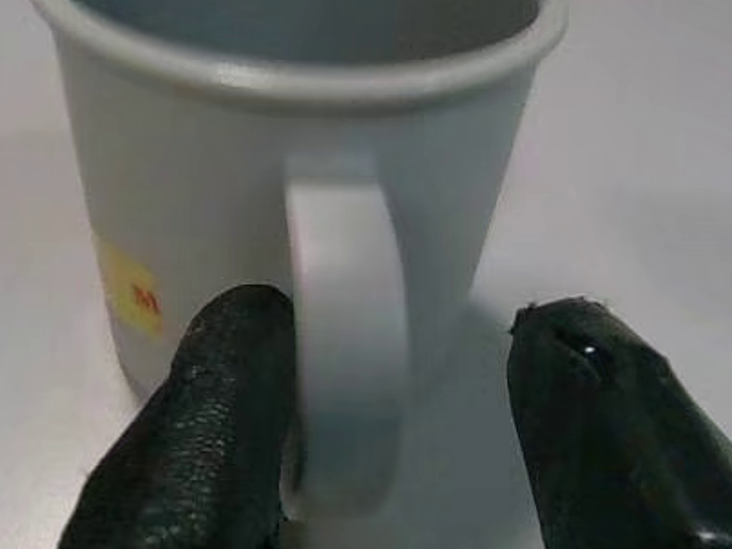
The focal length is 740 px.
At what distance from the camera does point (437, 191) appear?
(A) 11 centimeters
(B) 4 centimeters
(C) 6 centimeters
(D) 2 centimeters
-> (A) 11 centimeters
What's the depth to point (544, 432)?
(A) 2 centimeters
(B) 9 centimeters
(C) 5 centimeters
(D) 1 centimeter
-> (B) 9 centimeters
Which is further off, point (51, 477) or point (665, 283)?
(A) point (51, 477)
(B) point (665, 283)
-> (B) point (665, 283)
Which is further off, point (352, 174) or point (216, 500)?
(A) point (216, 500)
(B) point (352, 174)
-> (B) point (352, 174)
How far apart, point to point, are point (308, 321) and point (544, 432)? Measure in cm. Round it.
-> 3 centimeters
